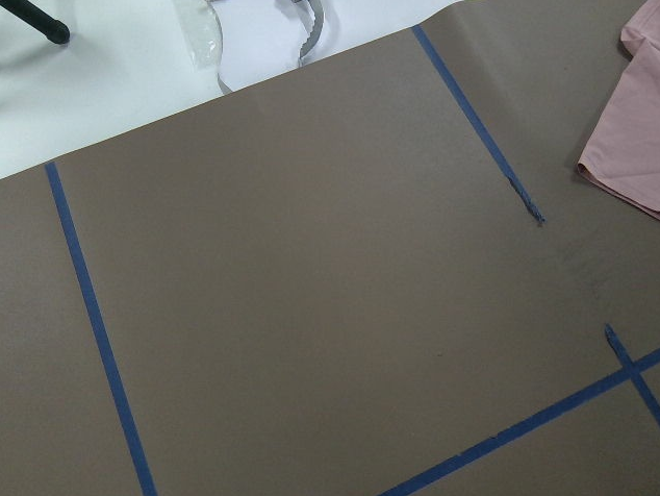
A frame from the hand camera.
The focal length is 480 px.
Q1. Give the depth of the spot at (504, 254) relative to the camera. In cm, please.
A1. It's 44.4 centimetres away.

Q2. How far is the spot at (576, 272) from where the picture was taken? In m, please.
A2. Roughly 0.439 metres from the viewpoint.

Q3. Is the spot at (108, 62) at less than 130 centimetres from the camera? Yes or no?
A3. yes

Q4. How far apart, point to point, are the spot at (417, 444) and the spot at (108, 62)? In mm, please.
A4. About 586 millimetres apart.

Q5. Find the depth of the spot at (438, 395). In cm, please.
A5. The spot at (438, 395) sits about 40.5 centimetres away.

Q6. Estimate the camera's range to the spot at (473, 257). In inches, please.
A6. 17.5 inches, roughly.

